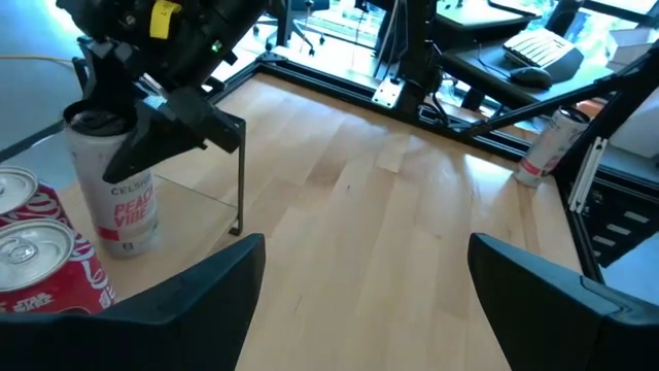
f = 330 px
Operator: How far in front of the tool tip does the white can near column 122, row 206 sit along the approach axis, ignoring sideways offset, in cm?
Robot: 18.1 cm
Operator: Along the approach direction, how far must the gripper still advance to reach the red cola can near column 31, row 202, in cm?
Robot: 12.2 cm
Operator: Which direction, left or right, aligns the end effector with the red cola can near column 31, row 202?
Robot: Left
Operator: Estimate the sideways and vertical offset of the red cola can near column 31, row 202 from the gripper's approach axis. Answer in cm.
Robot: Left by 22.7 cm, down by 3.5 cm
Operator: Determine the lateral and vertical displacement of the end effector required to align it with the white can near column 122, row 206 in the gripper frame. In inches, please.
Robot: Left by 8.0 in, down by 2.5 in
